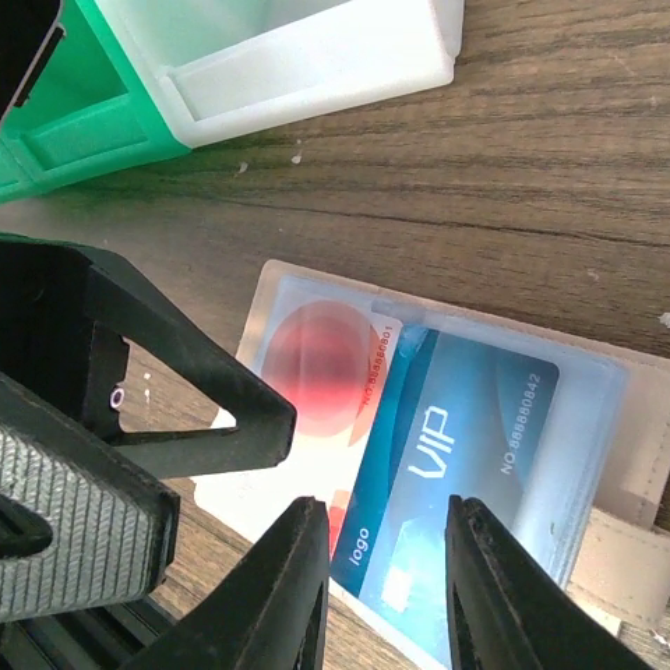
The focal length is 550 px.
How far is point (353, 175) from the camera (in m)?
0.209
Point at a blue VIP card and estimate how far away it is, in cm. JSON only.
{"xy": [466, 404], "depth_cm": 15.5}
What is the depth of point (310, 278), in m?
0.203
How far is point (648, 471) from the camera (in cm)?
13.4
